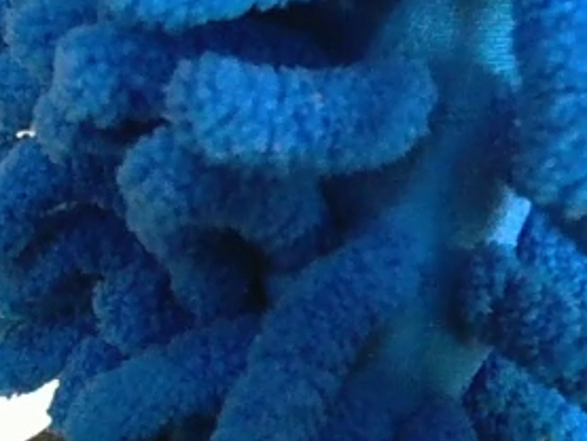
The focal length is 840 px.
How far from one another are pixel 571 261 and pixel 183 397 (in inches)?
1.57

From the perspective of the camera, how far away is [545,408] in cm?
8.3

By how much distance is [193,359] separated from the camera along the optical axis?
7.9cm

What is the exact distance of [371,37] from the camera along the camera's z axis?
0.072 metres

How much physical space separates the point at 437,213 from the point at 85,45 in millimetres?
34

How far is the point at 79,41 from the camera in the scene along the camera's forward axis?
0.071 m

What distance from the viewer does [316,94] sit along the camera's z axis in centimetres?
6.7

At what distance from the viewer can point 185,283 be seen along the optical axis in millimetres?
80

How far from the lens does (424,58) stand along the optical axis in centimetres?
7.0

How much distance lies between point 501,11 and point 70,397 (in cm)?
6.0

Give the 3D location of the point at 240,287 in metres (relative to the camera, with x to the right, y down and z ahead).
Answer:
(-0.005, 0.006, 0.080)

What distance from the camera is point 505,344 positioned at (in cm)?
7.7

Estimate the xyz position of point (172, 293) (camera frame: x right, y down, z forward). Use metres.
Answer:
(-0.012, 0.007, 0.085)

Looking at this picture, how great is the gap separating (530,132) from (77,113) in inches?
1.50

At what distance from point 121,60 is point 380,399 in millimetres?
37

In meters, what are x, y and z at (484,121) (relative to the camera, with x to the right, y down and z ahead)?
(0.017, -0.009, 0.072)

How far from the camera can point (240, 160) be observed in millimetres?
67
